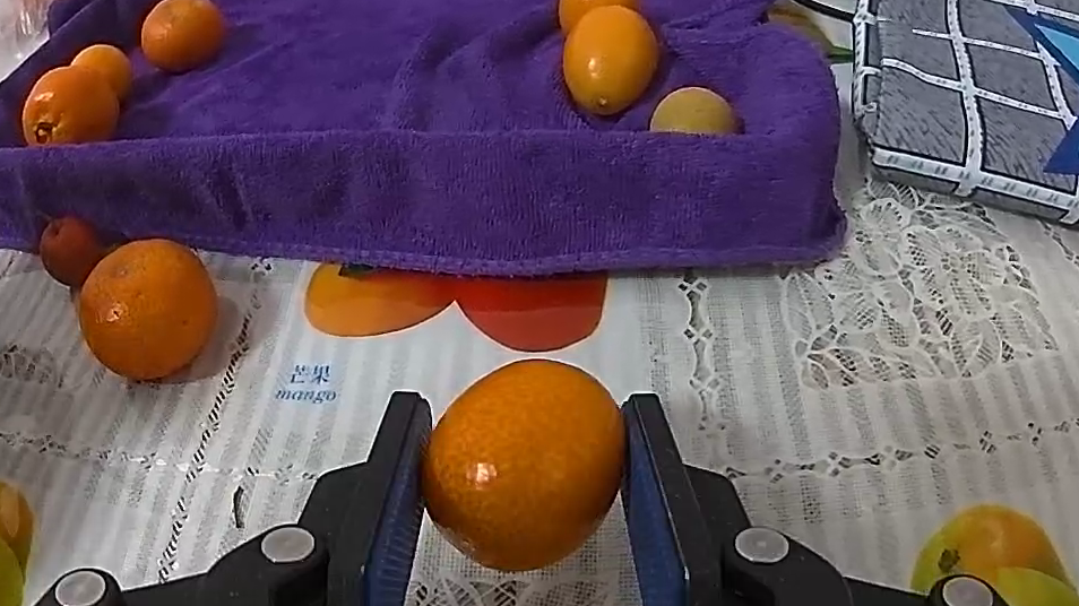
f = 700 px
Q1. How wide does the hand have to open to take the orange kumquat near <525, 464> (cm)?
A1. 3.0

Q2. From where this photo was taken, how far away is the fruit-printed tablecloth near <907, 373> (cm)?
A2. 15.1

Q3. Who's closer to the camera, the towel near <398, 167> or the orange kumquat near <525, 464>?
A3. orange kumquat

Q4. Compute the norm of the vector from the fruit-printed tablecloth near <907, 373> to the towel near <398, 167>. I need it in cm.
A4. 14.0

